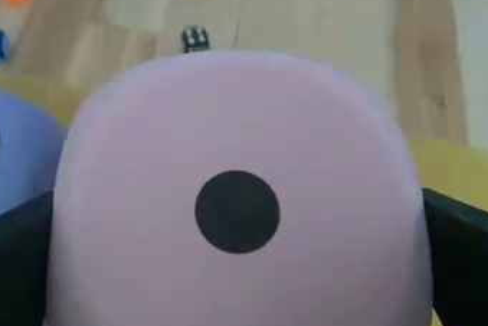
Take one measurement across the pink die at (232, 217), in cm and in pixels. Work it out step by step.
Physical size ≈ 7.4 cm
Endpoints: (53, 217), (423, 217)
Size in the image = 423 - 53 = 370 px
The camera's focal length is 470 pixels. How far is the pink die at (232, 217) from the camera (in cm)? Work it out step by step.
Distance from the camera = focal length * physical size / size in the image = 470 * 7.4 / 370 = 9.4 cm
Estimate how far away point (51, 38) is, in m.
0.271
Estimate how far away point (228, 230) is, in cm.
8.9
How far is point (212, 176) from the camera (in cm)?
9.3
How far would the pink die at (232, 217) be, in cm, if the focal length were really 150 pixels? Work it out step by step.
Distance from the camera = focal length * physical size / size in the image = 150 * 7.4 / 370 = 3.0 cm
